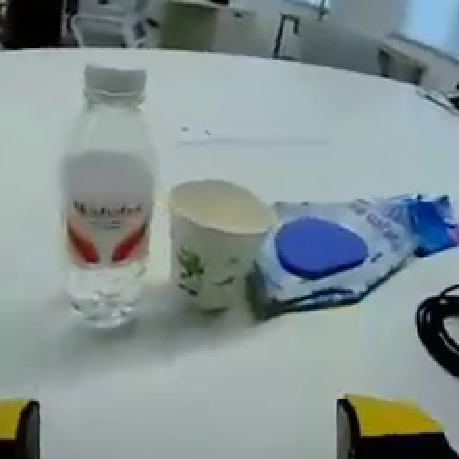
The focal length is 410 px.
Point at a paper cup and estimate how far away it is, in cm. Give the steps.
Location: (218, 220)
Edge pixels: (221, 182), (221, 309)
Span in pixels = 309 - 182 = 127 px
Actual span ~ 9.4 cm
Distance from the camera = focal length * actual span / span in pixels = 410 * 9.4 / 127 = 30.3 cm
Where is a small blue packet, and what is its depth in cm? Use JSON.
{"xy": [328, 253], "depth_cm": 36.7}
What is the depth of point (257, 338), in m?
0.286
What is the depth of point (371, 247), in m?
0.390
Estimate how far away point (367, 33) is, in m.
2.704
